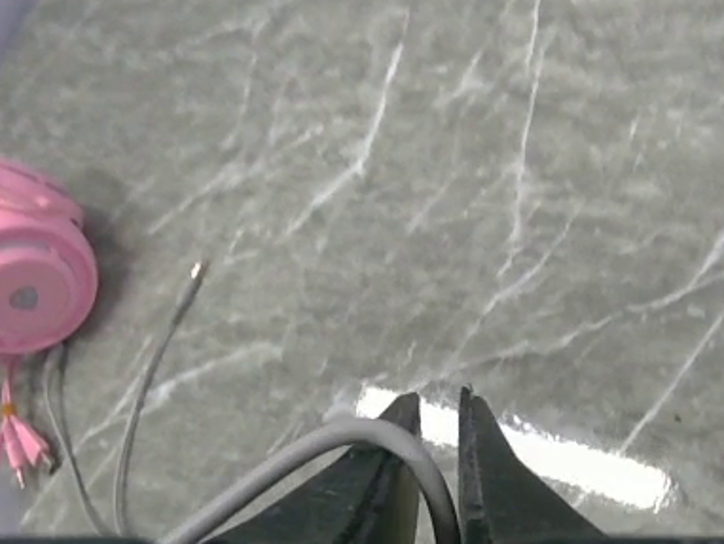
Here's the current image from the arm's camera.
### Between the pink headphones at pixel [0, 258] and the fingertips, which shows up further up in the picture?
The pink headphones at pixel [0, 258].

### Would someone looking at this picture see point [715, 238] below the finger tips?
No.

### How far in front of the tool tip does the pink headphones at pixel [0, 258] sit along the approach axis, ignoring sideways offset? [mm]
246 mm.

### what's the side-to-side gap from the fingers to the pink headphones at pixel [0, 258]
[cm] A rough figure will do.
Left: 29 cm.

